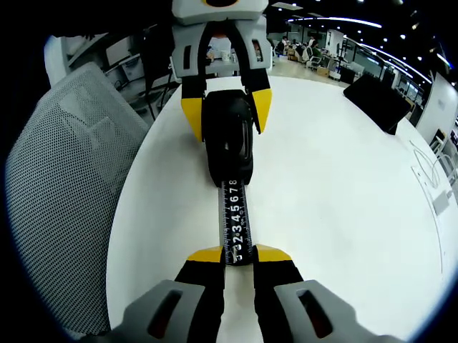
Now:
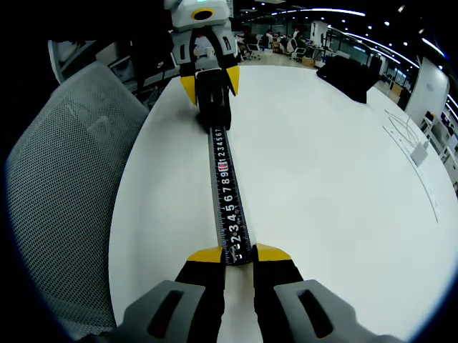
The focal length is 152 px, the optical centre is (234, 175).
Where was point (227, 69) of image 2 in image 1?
[254, 93]
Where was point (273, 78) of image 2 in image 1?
[298, 96]
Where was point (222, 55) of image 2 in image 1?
[249, 69]
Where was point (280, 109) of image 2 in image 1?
[312, 149]
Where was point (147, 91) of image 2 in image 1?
[157, 92]
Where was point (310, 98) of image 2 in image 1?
[343, 131]
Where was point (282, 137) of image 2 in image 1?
[315, 200]
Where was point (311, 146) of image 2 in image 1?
[347, 214]
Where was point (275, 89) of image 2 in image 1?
[302, 114]
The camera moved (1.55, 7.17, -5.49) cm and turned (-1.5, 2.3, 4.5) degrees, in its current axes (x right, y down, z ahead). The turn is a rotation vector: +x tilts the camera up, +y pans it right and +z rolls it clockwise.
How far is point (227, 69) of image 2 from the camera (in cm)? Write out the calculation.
In image 1: (254, 93)
Lens distortion: too large to triangulate
Estimated depth ≈ 18.3 cm
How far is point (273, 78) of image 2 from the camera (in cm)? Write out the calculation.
In image 1: (298, 96)
Lens distortion: too large to triangulate
Estimated depth ≈ 37.7 cm
